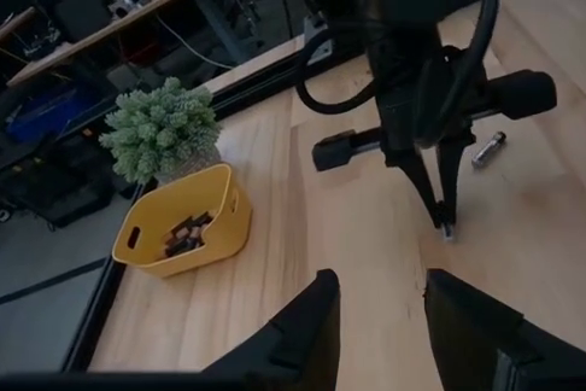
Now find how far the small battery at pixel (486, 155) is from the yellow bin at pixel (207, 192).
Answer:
Approx. 32.0 centimeters.
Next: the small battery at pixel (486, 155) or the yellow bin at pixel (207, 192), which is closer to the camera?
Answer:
The small battery.
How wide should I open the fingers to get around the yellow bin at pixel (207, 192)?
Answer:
Approx. 16.6 centimeters.
